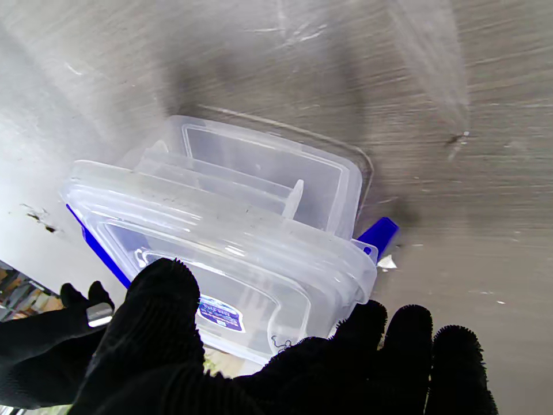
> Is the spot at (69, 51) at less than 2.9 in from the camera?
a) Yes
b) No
b)
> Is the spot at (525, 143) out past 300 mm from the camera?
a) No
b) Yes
a)
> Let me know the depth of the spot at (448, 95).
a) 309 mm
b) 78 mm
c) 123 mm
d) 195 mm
c)
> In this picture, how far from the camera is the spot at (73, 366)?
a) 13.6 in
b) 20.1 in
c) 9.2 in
c)
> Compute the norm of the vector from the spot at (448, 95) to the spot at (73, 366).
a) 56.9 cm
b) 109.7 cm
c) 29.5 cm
c)
